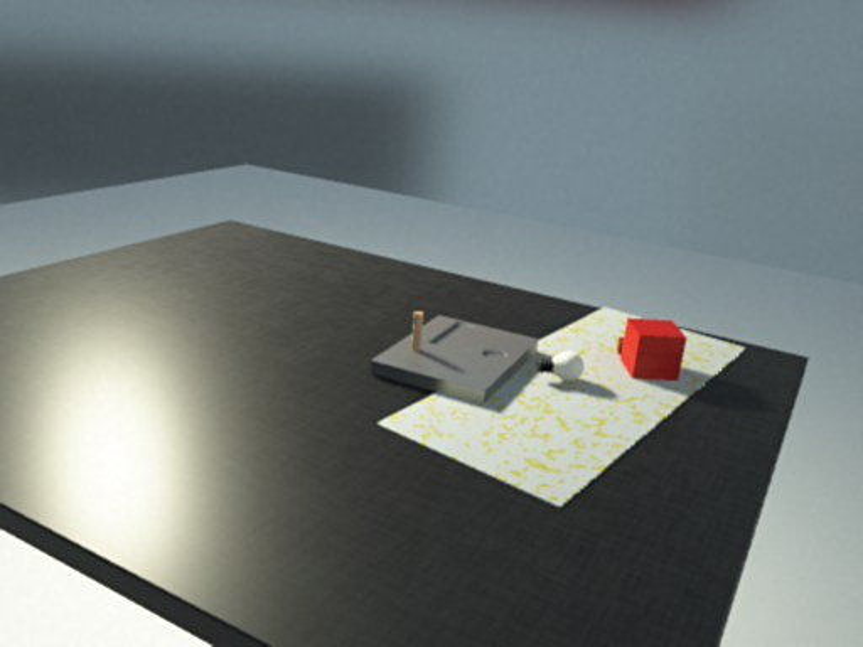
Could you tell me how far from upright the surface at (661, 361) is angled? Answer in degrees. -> 0
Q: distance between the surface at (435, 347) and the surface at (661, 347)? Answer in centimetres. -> 27
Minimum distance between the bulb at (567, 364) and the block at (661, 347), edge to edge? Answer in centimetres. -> 7
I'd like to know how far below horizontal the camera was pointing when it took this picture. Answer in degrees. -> 21
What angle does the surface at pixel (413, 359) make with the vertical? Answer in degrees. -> 90
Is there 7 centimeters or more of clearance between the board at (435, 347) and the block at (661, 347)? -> yes
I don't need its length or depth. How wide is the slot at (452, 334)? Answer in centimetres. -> 3
